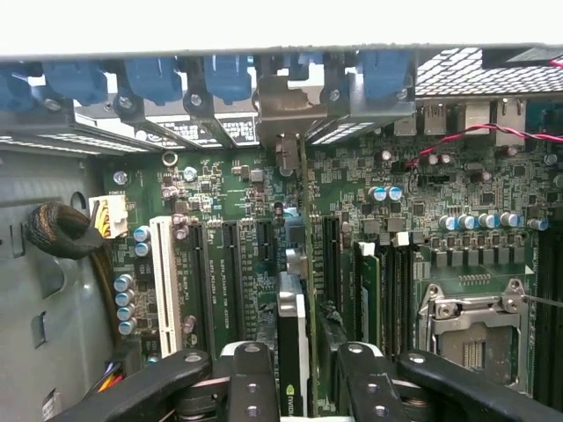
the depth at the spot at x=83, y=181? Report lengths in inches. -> It's about 7.8 in away.
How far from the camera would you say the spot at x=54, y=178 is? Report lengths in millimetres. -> The spot at x=54, y=178 sits about 172 mm away.
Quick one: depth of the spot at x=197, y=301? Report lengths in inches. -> I'd estimate 8.6 in.
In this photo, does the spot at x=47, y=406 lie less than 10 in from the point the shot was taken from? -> Yes
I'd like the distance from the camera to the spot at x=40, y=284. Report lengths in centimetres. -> Approximately 15.8 cm.
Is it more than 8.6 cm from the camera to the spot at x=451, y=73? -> Yes
